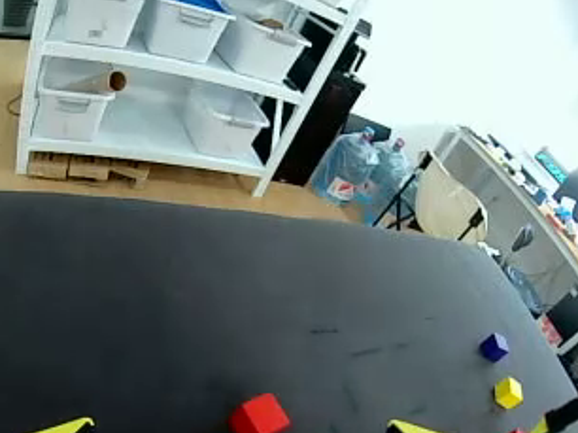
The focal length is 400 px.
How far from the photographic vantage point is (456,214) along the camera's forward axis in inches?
63.36

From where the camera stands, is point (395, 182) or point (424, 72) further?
point (424, 72)

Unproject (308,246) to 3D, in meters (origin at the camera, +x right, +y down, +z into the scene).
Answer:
(0.026, 0.039, 0.515)

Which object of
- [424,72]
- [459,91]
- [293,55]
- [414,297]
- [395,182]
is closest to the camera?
[414,297]

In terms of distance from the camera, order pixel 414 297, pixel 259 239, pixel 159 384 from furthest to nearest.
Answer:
pixel 414 297, pixel 259 239, pixel 159 384

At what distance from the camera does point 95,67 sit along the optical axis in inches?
52.01

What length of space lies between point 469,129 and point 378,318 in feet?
8.43

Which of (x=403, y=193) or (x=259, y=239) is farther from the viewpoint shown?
(x=403, y=193)

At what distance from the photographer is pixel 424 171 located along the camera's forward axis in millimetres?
1780

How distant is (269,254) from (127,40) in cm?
113.3

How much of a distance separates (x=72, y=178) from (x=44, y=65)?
0.48 metres

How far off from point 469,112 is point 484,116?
0.17 meters

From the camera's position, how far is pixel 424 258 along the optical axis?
671 mm

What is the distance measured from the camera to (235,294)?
1.270 feet

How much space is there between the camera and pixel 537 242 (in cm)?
267.2

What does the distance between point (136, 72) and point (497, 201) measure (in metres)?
2.73

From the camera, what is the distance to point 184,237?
41.3cm

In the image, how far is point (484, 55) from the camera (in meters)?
2.53

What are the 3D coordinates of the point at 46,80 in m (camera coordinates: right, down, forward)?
(-0.875, -0.550, 1.230)

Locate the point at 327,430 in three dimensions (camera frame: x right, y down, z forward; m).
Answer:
(0.039, 0.185, 0.313)

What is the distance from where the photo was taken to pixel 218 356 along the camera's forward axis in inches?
12.58

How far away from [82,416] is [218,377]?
118mm
